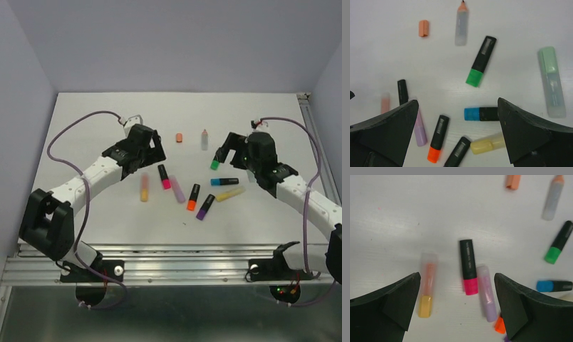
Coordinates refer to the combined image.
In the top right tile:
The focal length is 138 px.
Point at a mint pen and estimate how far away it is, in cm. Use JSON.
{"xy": [552, 81], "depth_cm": 22.1}
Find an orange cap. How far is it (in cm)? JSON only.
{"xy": [433, 155], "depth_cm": 30.1}
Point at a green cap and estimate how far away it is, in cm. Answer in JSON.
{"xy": [474, 77], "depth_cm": 27.4}
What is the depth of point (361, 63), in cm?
45.4
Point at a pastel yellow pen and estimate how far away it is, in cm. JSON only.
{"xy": [487, 144], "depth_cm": 25.3}
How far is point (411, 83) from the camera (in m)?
0.36
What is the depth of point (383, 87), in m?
0.40
